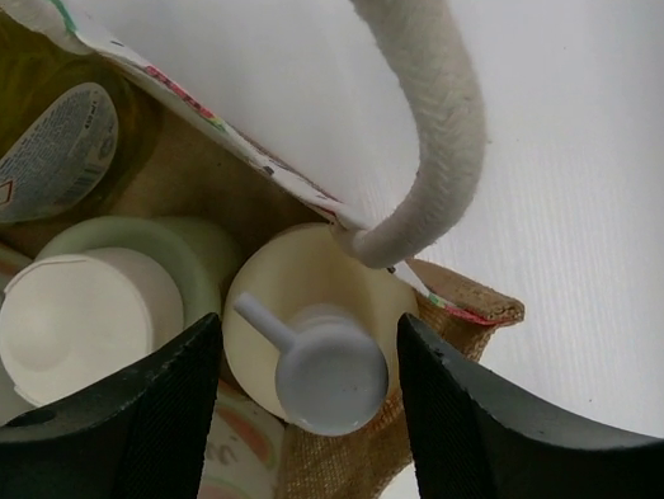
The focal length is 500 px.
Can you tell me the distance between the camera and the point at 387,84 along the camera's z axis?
28.9 cm

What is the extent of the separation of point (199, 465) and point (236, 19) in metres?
0.24

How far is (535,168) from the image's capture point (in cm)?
30.0

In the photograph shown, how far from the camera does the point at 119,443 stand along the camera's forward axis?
7.0 centimetres

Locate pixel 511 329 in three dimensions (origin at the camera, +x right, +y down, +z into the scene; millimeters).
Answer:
(110, 49, 308)

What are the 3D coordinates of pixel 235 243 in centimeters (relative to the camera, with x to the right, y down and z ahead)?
(-5.4, -0.4, 27.8)

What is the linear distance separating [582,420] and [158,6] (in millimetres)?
291

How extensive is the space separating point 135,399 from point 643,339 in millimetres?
327

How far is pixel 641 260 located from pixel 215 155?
0.27 m

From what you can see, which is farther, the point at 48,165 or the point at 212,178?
the point at 212,178

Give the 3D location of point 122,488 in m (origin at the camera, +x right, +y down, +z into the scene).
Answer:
(-0.031, 0.035, 0.072)

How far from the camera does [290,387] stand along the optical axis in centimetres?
12.6

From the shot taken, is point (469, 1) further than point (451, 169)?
Yes

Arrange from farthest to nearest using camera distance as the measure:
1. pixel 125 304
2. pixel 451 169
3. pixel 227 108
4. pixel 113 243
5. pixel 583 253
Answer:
pixel 583 253 > pixel 227 108 > pixel 113 243 > pixel 125 304 > pixel 451 169

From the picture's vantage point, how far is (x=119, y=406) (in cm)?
7.8

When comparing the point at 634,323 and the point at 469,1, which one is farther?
the point at 634,323

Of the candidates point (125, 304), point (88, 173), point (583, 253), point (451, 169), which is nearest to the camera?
point (451, 169)

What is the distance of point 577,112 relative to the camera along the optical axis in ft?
0.98

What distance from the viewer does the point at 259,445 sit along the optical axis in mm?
243

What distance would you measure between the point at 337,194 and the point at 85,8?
176mm

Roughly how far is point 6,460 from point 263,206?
0.810 ft

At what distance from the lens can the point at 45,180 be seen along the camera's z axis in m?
0.20

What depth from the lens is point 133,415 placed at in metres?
0.08
